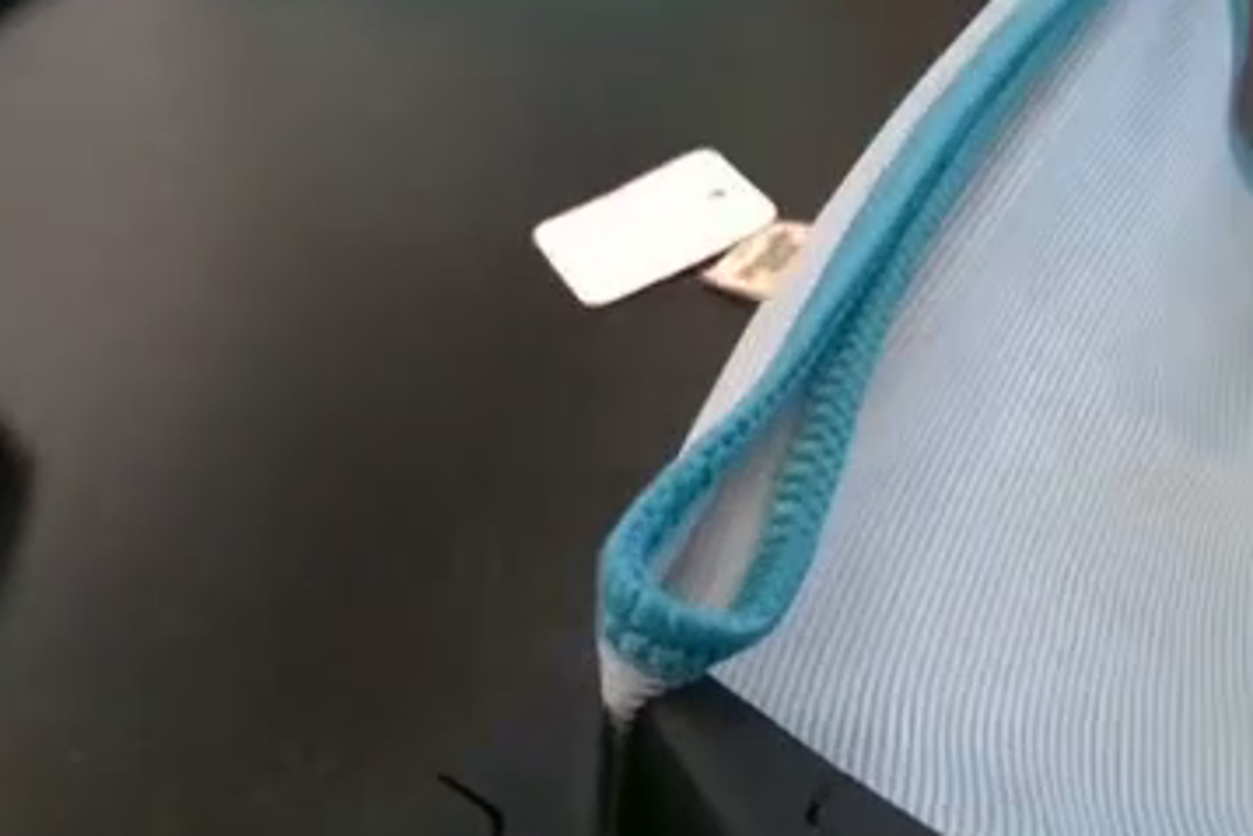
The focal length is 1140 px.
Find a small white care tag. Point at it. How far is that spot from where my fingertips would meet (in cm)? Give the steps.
Where the fingertips would meet: at (608, 690), depth ≈ 11.0 cm
Small white care tag: at (638, 236), depth ≈ 27.0 cm
Ahead = object depth − fingertip depth = 27.0 − 11.0 = 16.0 cm
Right of the fingertips ≈ 2.2 cm
Down from the fingertips ≈ -8.0 cm
Straight-line distance = √(ahead² + right² + down²) = √(16.0² + 2.2² + (-8.0)²) = 18.0 cm
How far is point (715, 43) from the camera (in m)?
0.32
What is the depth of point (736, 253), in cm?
25.8
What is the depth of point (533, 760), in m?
0.08
